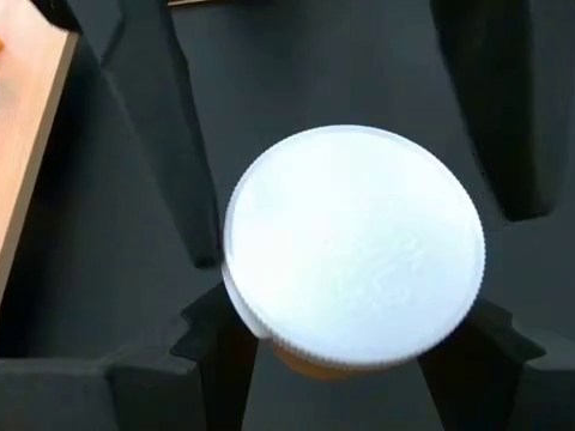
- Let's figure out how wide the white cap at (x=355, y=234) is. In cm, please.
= 4.2
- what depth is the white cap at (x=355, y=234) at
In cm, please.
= 6.3
